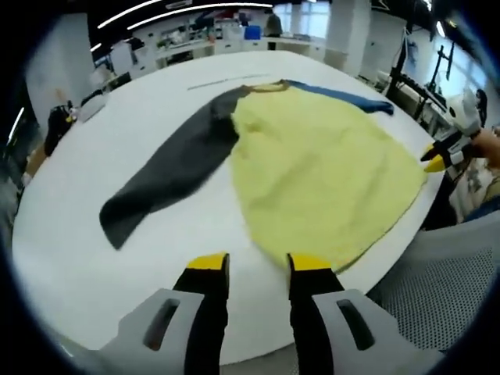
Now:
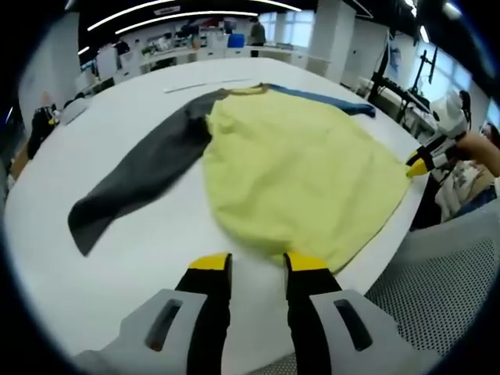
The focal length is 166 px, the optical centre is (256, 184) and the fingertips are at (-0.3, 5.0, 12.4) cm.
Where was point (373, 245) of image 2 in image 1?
[381, 244]
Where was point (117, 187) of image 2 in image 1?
[148, 184]
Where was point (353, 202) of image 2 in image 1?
[366, 202]
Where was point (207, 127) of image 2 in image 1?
[233, 126]
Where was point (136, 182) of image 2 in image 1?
[166, 179]
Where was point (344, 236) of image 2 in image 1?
[354, 235]
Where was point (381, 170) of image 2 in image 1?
[396, 170]
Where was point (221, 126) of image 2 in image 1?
[246, 125]
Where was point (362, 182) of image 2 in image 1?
[376, 182]
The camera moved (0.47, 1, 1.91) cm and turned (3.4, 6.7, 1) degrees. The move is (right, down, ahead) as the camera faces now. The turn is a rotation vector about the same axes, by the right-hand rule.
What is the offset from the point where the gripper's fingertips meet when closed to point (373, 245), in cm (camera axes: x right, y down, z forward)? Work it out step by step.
Same point in image 1: (381, 244)
Lens distortion: too large to triangulate
Depth by eye ≈ 14.2 cm
Right of the camera ≈ 13.0 cm
Down from the camera ≈ 6.8 cm
Offset = (right, down, depth) - fingertips = (13.0, 6.8, 14.2) - (-0.3, 5.0, 12.4) = (13.3, 1.8, 1.8) cm
Would closing now pinch that exact spot? no
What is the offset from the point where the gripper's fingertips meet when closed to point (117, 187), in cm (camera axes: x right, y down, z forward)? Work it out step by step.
Same point in image 1: (148, 184)
Lens distortion: too large to triangulate
Depth by eye ≈ 15.2 cm
Right of the camera ≈ -17.3 cm
Down from the camera ≈ 0.4 cm
Offset = (right, down, depth) - fingertips = (-17.3, 0.4, 15.2) - (-0.3, 5.0, 12.4) = (-17.0, -4.6, 2.8) cm
Would closing now pinch that exact spot? no
